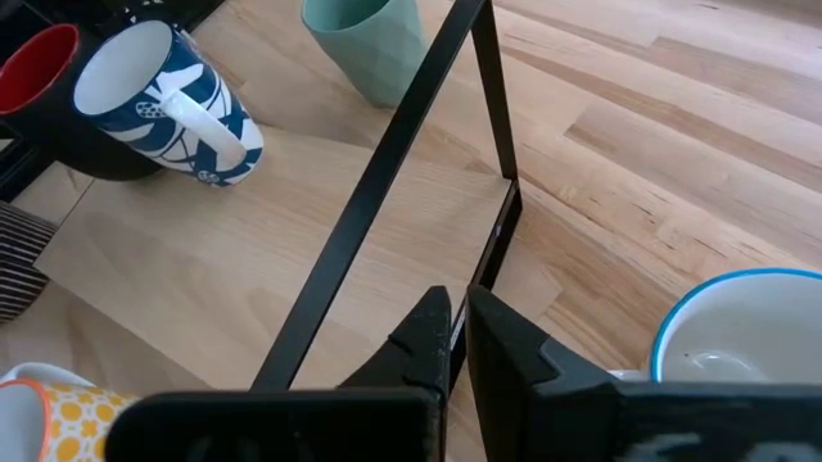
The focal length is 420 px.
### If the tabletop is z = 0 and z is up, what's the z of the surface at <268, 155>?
Approx. 4.6 centimetres

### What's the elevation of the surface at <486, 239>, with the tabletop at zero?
Approx. 4.6 centimetres

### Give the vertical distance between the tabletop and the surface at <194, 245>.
Approx. 4.6 centimetres

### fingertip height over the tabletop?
Approx. 17.5 centimetres

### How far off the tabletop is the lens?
Approx. 28.0 centimetres

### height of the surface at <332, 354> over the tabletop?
Approx. 4.5 centimetres

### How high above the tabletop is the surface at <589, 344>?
Approx. 0.0 centimetres

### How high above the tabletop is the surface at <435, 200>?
Approx. 4.5 centimetres

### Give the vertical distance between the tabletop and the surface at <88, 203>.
Approx. 4.6 centimetres

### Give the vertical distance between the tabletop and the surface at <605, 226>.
Approx. 0.0 centimetres

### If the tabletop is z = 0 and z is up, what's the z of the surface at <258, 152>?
Approx. 5.1 centimetres

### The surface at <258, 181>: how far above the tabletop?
Approx. 4.6 centimetres

